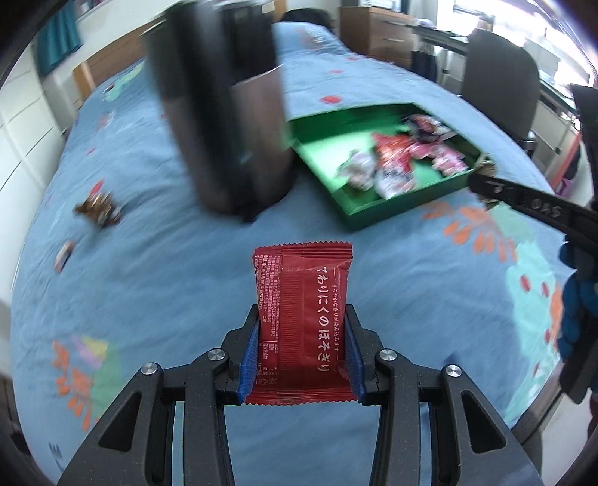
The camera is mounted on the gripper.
As for pixel x=366, y=369 and pixel x=372, y=281, the farther away is pixel x=372, y=281.
The range from the camera to pixel x=124, y=330 is 19 cm.
As far as I can tell, pixel x=317, y=320 is 10 cm from the camera.
Of the two, pixel x=400, y=255 and pixel x=291, y=320, the one nearest the camera is pixel x=291, y=320.
Pixel x=265, y=413 lies at roughly 15 cm from the camera.
The distance from pixel x=317, y=320 to pixel x=124, y=330 is 23 cm.
